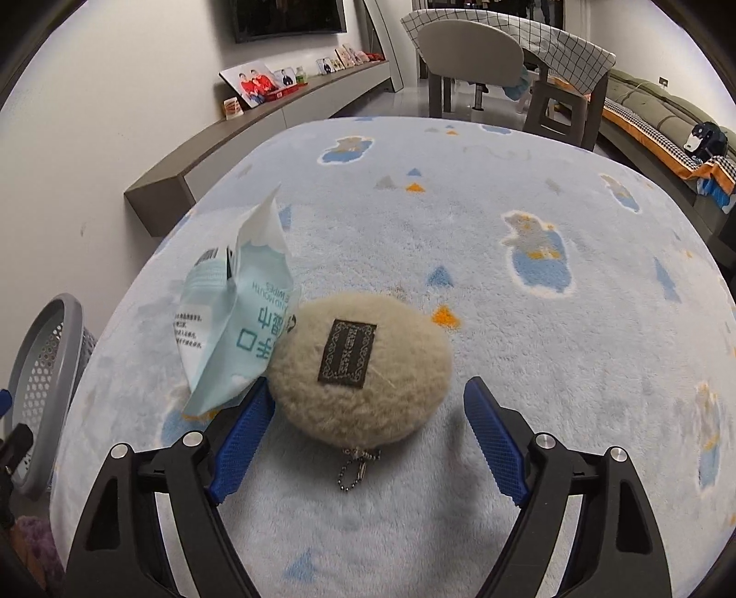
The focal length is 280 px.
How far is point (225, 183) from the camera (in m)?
0.28
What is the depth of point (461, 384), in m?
0.13
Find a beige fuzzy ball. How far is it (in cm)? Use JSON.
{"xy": [410, 362], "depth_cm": 9.5}
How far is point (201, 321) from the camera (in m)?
0.08
